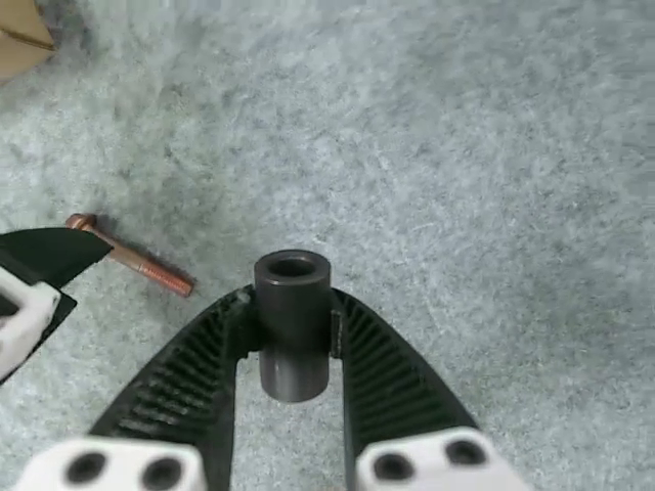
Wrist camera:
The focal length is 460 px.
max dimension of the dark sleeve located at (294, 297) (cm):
4.3
